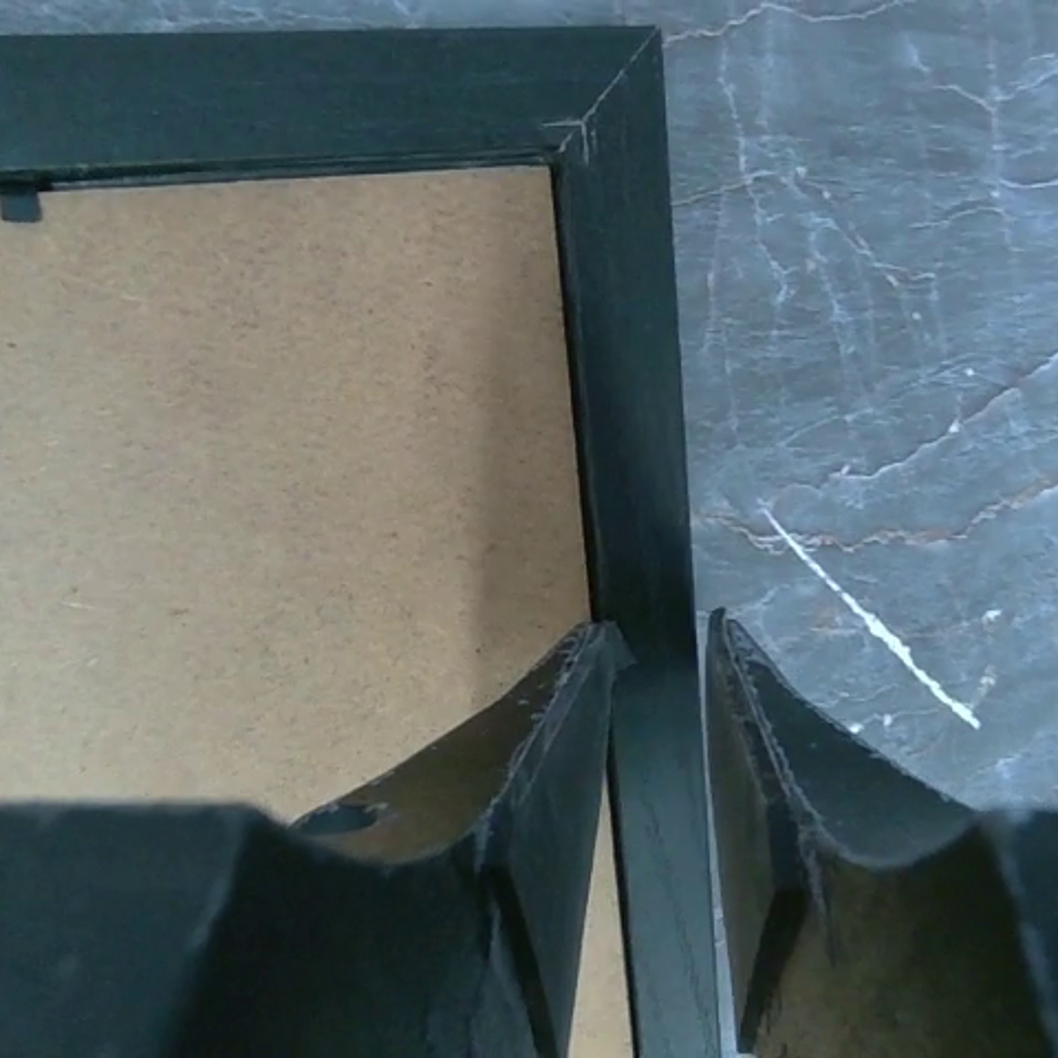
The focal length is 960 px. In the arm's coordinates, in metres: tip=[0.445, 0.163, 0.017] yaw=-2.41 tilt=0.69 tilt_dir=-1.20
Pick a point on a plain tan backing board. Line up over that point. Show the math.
Plain tan backing board: at (157, 527)
Spot straight below the gripper: (627, 615)
Error right in the image ≈ -0.069 m
Error up in the image ≈ 0.020 m
Image right, in the arm's axes = (cos(yaw), sin(yaw)) = (cos(-2.41), sin(-2.41)) = (-0.744, -0.668)
Image up, in the arm's axes = (-sin(yaw), cos(yaw)) = (0.668, -0.744)
Move = error right × image right + error up × image up = -0.069 × (-0.744, -0.668) + 0.020 × (0.668, -0.744) = (0.065, 0.031) m
New position = tip + move = (0.445, 0.163) + (0.065, 0.031) = (0.510, 0.194) m
Length of the move = √(0.065² + 0.031²) = 0.072 m
Already lined up (within 0.02 m)? 0.072 ≥ 0.02, so no
